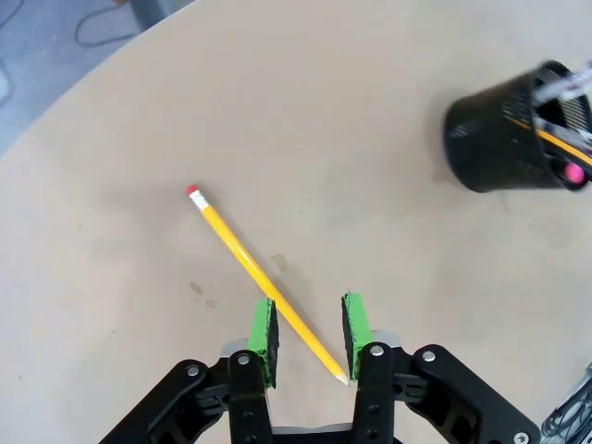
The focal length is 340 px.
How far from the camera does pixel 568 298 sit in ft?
0.938

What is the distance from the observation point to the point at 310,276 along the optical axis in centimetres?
22.7

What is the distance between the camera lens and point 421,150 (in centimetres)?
23.6

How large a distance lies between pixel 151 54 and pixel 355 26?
15.1cm

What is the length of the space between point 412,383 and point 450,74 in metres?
0.244

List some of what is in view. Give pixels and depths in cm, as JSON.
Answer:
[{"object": "pencil", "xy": [245, 257], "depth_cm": 21.3}]

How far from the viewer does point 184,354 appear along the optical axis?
215mm

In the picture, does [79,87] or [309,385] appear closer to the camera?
[79,87]

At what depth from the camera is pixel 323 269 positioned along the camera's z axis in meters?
0.228

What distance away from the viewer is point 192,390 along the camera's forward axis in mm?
91

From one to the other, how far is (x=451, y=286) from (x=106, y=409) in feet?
0.967

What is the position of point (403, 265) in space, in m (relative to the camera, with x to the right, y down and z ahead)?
(0.080, 0.028, 0.239)

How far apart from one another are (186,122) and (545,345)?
0.412 m

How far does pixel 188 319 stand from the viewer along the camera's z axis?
214mm

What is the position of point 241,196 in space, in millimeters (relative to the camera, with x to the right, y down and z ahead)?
(-35, -20, 215)

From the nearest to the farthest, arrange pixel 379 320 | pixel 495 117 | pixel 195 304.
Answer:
pixel 495 117 < pixel 195 304 < pixel 379 320

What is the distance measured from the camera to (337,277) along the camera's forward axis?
0.756 feet

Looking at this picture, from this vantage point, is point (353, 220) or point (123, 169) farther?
point (353, 220)
